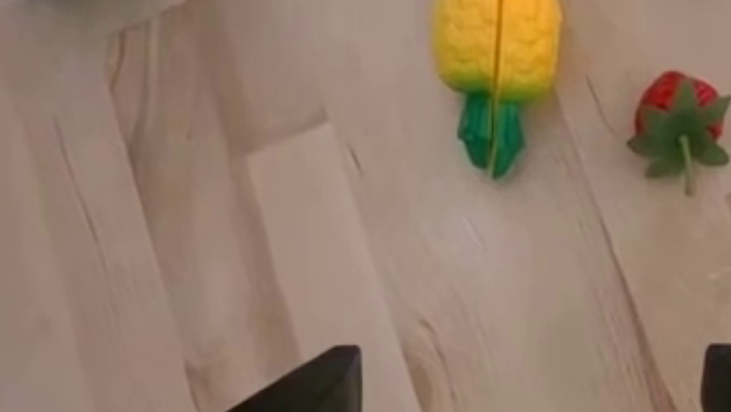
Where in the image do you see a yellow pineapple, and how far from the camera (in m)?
(499,33), 0.245 m

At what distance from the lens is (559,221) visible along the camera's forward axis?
269mm

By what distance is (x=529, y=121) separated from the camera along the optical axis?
279 mm

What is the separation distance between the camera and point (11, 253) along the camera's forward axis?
341 mm

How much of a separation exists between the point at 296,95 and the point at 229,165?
0.041 meters

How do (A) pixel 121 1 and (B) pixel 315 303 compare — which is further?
(A) pixel 121 1

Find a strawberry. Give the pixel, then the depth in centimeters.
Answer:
[678, 119], 23.4 centimeters

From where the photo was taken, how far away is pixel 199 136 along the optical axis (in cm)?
32.3

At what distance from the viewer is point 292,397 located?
0.279 ft

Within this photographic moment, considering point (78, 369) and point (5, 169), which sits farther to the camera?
point (5, 169)

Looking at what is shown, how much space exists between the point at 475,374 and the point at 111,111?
20.1cm

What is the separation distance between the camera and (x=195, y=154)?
322 millimetres

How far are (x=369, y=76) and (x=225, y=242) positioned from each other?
9.3cm

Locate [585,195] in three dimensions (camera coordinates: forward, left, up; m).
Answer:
(0.267, -0.087, 0.004)

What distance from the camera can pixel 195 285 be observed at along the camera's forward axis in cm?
31.1

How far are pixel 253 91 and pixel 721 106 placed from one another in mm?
193

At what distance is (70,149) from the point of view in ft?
1.120

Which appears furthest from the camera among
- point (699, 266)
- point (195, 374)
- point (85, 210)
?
point (85, 210)

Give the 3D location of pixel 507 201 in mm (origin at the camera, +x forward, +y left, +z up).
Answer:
(276, -57, 2)
